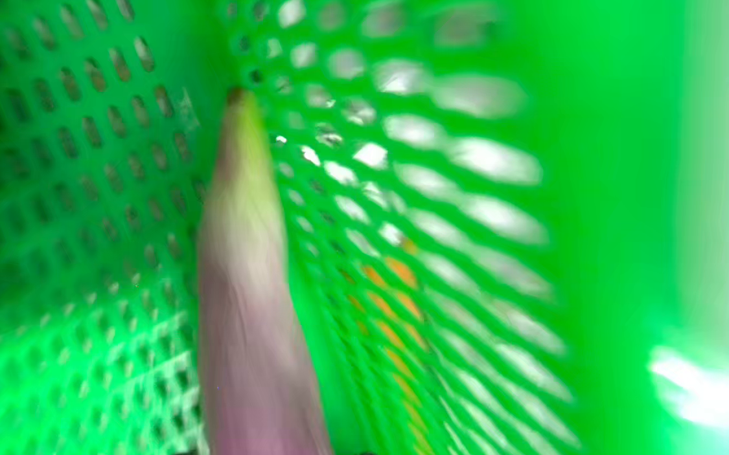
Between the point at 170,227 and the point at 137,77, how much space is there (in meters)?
0.038

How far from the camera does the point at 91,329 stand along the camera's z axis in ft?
0.367

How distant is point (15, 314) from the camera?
4.02 inches

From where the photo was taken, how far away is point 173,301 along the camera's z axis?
120 mm

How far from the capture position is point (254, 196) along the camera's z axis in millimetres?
99

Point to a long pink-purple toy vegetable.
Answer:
(252, 285)

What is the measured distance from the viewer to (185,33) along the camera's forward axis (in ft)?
0.350

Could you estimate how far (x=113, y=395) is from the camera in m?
0.118

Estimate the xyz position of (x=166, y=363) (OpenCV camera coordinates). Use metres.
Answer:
(-0.061, 0.039, 0.123)

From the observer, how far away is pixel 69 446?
11.5cm

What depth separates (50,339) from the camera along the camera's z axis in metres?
0.107

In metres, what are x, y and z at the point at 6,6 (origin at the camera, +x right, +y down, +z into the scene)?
(-0.085, -0.049, 0.088)

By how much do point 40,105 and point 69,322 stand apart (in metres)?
0.056

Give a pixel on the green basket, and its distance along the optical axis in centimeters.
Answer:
(83,138), 10.2 centimeters

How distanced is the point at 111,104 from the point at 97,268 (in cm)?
4.2

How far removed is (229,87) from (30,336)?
85 mm
